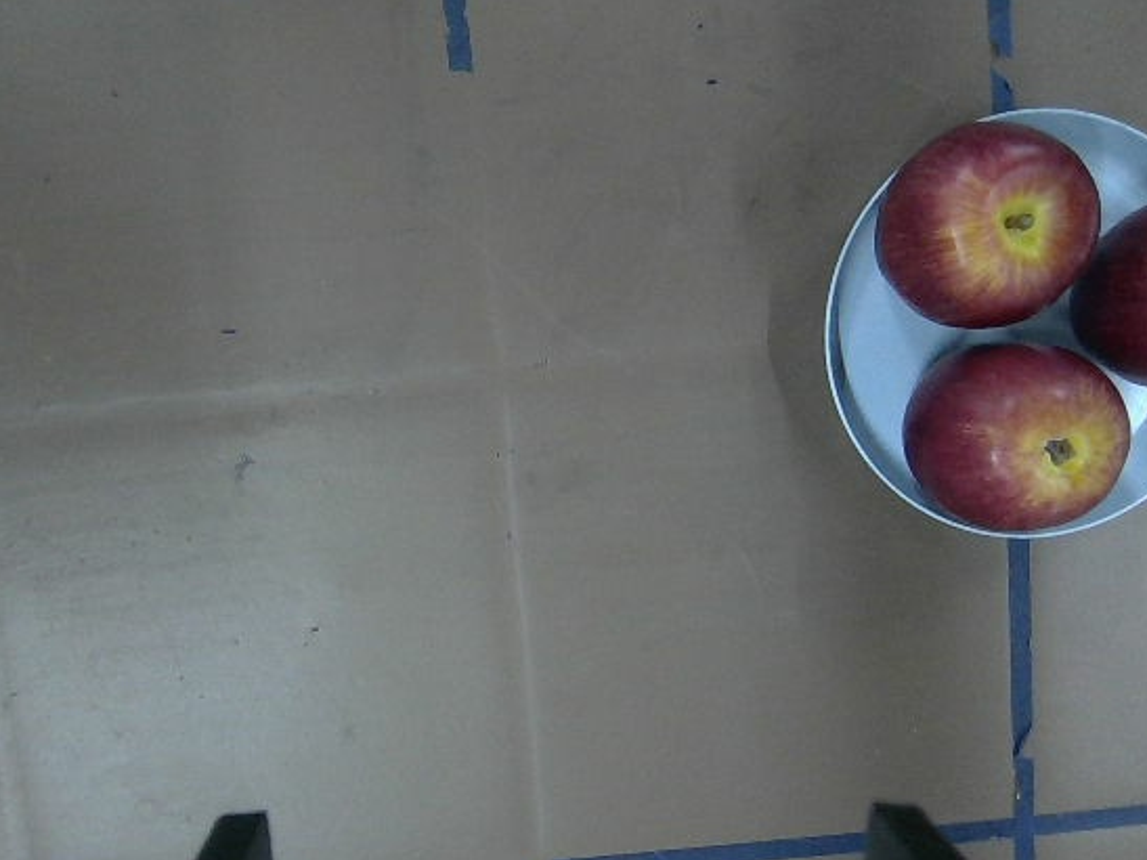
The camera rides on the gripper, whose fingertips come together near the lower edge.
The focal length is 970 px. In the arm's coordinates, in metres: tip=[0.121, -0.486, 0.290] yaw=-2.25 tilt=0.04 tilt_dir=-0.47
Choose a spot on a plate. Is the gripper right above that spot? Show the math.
Plate: at (864, 378)
Spot straight below the gripper: (525, 571)
Offset right in the image ≈ 0.154 m
Offset up in the image ≈ 0.087 m
Image right, in the arm's axes = (cos(yaw), sin(yaw)) = (cos(-2.25), sin(-2.25)) = (-0.628, -0.778)
Image up, in the arm's axes = (-sin(yaw), cos(yaw)) = (0.778, -0.628)
Move = offset right × image right + offset up × image up = 0.154 × (-0.628, -0.778) + 0.087 × (0.778, -0.628) = (-0.029, -0.174) m
Target = tip + move = (0.121, -0.486) + (-0.029, -0.174) = (0.092, -0.660) m
Length of the move = √((-0.029)² + (-0.174)²) = 0.176 m
Lined up (within 0.02 m)? 0.176 ≥ 0.02, so no
